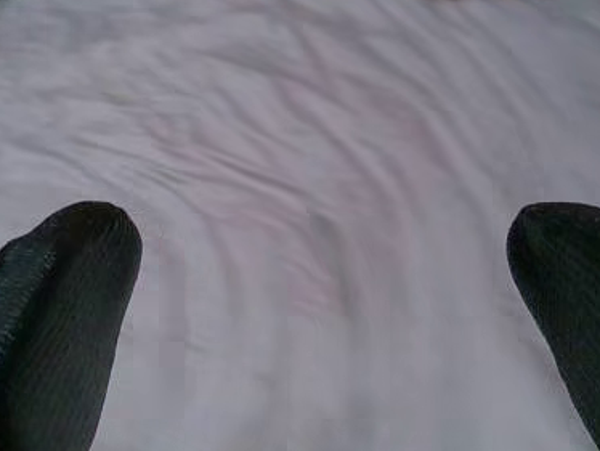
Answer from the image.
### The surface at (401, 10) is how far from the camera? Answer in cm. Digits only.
98.6

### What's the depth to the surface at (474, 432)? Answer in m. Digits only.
0.390

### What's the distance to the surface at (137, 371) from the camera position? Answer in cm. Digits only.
48.4

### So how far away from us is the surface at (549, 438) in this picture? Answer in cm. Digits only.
37.7

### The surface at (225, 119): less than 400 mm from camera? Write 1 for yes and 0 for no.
0

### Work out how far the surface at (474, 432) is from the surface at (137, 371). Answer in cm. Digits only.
24.1

